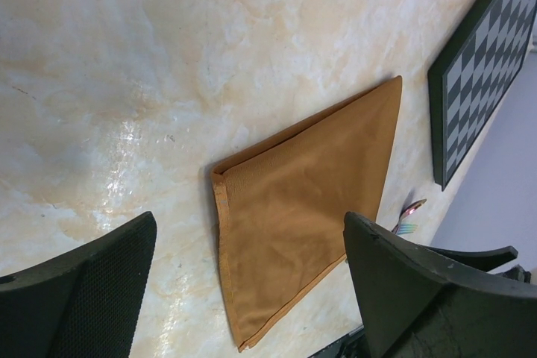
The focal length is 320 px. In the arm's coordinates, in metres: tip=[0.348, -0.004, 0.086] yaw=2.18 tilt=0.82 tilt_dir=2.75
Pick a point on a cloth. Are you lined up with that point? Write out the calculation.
Cloth: pixel (306, 177)
Where the gripper would land if lowered straight down: (171, 171)
Offset right in the image ≈ 0.128 m
Offset up in the image ≈ -0.043 m
Image right, in the arm's axes = (cos(yaw), sin(yaw)) = (cos(2.18), sin(2.18)) = (-0.572, 0.820)
Image up, in the arm's axes = (-sin(yaw), cos(yaw)) = (-0.820, -0.572)
Move = offset right × image right + offset up × image up = 0.128 × (-0.572, 0.820) + (-0.043) × (-0.820, -0.572) = (-0.038, 0.130) m
New position = tip + move = (0.348, -0.004) + (-0.038, 0.130) = (0.310, 0.126) m
Distance to move = √((-0.038)² + 0.130²) = 0.135 m
Lined up (within 0.02 m)? 0.135 ≥ 0.02, so no
